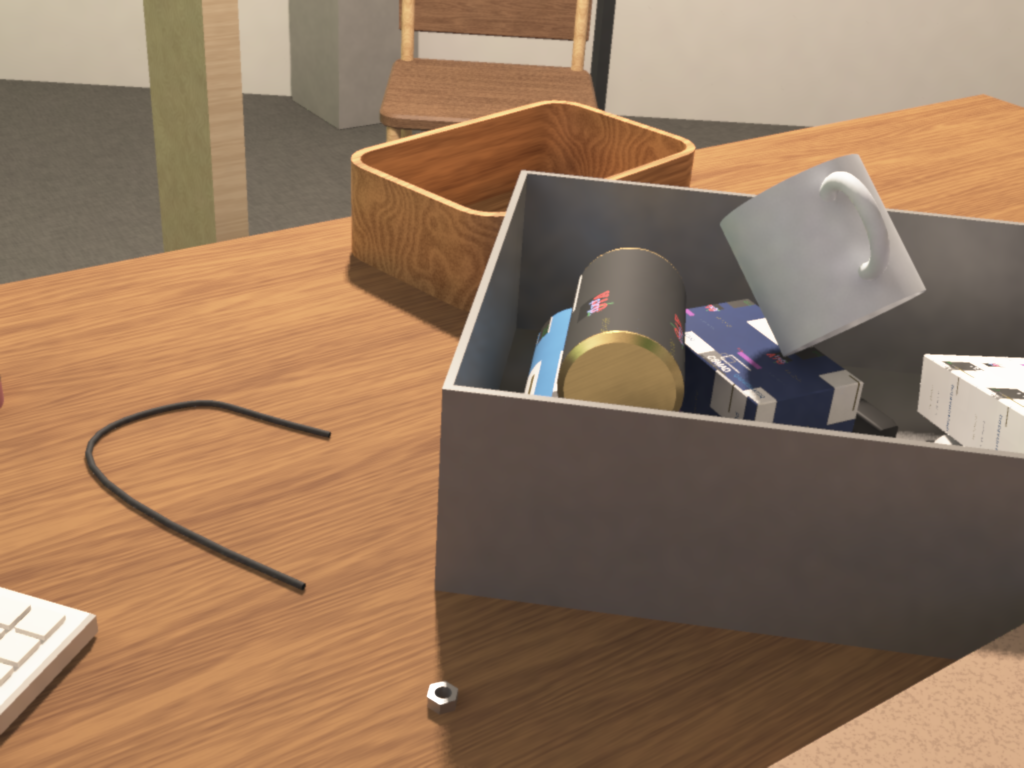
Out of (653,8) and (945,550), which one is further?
(653,8)

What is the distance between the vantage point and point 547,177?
0.84m

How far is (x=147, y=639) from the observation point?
59.8 centimetres

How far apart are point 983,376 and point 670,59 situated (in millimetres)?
3374

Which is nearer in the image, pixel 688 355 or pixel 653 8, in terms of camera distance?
pixel 688 355

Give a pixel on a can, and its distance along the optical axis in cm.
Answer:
(626,333), 63.2 cm

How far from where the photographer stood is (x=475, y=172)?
108.3cm

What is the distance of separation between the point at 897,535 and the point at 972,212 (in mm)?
665

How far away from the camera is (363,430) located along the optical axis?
771mm

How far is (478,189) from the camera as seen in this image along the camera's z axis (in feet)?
3.59

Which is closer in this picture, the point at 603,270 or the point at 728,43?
the point at 603,270

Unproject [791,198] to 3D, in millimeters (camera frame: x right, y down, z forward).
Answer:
(152, -101, 680)

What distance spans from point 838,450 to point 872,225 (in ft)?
0.45

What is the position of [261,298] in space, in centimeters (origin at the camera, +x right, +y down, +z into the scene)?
(-18.4, -6.3, 91.8)

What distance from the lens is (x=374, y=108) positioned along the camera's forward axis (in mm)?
3766

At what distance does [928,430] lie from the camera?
2.647 ft

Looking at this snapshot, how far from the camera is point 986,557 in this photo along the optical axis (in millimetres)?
589

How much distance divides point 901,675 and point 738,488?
126 mm
